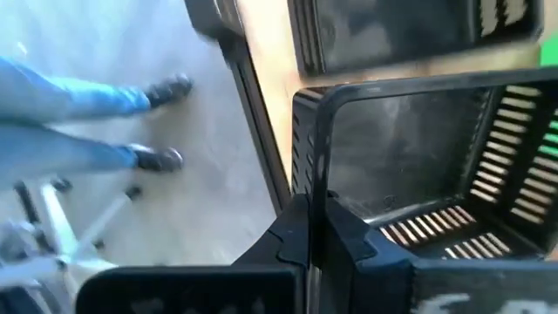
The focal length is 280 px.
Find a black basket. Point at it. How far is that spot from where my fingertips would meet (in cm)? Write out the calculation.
Where the fingertips would meet: at (311, 206), depth ≈ 10.9 cm
Black basket: at (415, 30), depth ≈ 24.9 cm
Ahead = object depth − fingertip depth = 24.9 − 10.9 = 14.0 cm
Right of the fingertips ≈ 10.5 cm
Down from the fingertips ≈ -13.1 cm
Straight-line distance = √(ahead² + right² + down²) = √(14.0² + 10.5² + (-13.1)²) = 21.9 cm
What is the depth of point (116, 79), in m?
1.20
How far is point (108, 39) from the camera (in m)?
1.18
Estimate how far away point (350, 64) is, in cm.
25.5
